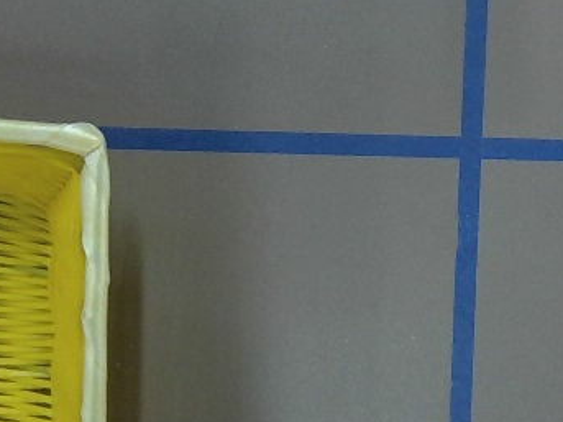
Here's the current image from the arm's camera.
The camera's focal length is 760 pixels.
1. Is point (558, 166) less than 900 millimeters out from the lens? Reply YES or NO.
YES.
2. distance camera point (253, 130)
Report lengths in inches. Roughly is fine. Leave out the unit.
14
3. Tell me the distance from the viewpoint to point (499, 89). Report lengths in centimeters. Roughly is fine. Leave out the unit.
34
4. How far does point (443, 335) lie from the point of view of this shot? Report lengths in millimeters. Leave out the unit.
352
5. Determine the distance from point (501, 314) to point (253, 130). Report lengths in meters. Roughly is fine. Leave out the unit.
0.14
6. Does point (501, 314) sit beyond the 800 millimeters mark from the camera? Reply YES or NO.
NO.
